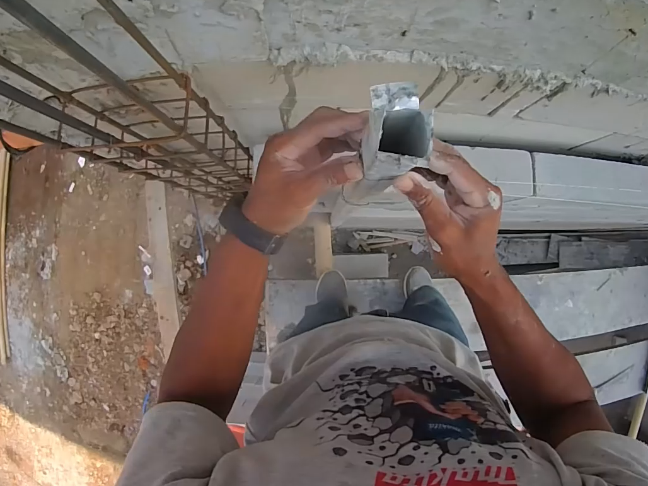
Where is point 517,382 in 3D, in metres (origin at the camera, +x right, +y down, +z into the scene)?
(0.213, 0.157, 0.370)

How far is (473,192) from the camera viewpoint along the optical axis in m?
0.309

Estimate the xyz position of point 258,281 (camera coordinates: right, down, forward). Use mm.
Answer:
(-67, 40, 395)

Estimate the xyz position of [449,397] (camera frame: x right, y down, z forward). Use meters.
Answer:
(0.135, 0.168, 0.380)

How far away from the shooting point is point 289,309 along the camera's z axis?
1.392 m

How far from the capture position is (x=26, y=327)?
3158 millimetres

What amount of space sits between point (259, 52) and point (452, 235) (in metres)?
0.303

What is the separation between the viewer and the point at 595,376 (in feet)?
4.620

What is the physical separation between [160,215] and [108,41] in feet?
2.245

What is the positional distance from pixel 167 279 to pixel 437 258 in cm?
84.9

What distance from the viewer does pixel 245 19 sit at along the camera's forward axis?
34.5 centimetres

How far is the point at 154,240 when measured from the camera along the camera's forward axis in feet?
3.221

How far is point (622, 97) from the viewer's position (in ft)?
1.465

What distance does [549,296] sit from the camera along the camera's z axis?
4.562 ft

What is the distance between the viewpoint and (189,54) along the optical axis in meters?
0.412
